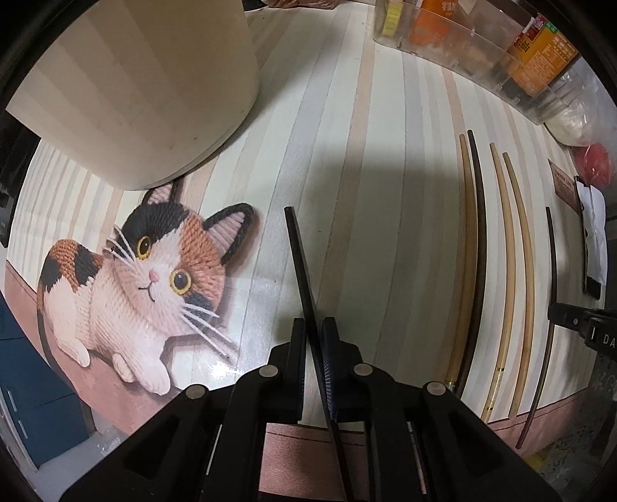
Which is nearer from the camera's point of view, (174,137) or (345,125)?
(174,137)

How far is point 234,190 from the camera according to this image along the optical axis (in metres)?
0.135

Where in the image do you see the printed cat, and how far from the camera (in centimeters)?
(147, 278), 12.8 centimeters

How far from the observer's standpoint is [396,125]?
141mm

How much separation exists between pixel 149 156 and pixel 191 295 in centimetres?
8.6

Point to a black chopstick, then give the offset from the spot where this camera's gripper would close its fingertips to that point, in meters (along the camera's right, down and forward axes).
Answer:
[299,255], offset (-0.006, -0.038, 0.000)

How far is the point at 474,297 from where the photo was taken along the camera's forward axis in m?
0.127

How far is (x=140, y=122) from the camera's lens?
7.7 centimetres

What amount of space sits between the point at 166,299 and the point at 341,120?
165 mm

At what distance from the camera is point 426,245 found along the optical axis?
13.2 cm

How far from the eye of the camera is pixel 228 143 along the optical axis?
0.453 ft

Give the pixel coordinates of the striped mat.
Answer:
[347, 116]

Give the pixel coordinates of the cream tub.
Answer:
(154,77)

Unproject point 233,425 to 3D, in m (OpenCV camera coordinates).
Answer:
(-0.020, 0.043, 0.049)

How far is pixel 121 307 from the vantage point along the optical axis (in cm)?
12.6

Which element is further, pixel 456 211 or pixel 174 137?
pixel 456 211

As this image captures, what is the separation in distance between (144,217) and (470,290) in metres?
0.225

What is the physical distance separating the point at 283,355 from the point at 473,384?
0.139m

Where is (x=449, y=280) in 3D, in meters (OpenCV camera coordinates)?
(0.087, 0.012, 0.130)

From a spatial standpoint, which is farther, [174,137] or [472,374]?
[472,374]

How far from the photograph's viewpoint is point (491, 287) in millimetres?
128
